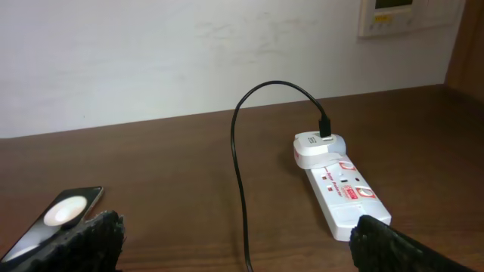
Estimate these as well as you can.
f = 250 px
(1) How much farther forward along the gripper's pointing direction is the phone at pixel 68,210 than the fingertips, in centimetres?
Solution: 20.3 cm in the pointing direction.
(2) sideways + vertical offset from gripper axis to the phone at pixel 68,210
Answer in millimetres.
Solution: It's 251 mm left and 175 mm down in the gripper's frame.
